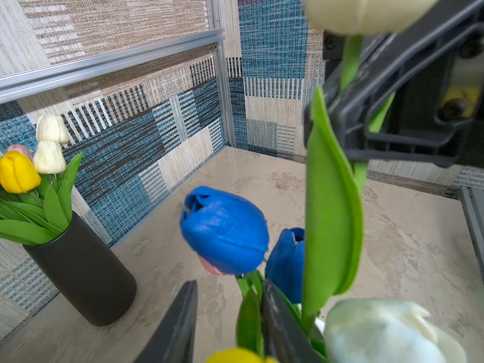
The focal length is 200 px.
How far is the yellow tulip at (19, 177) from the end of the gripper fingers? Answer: 11.1 in
